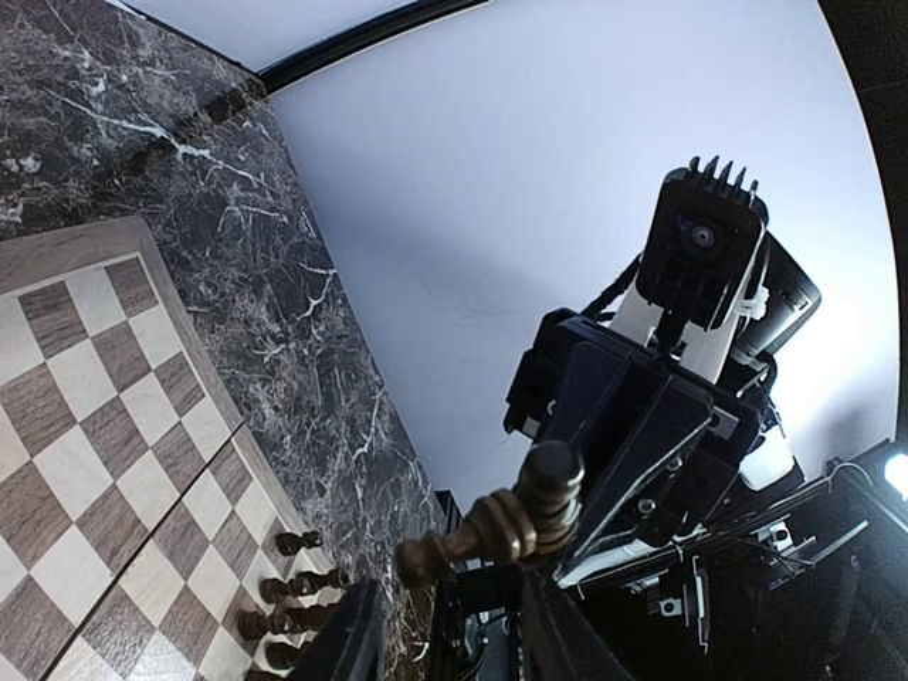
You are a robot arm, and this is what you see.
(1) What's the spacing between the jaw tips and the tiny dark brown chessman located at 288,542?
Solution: 8.4 inches
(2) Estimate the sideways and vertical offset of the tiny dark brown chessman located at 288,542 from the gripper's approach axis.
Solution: 3.8 inches to the left, 5.3 inches down
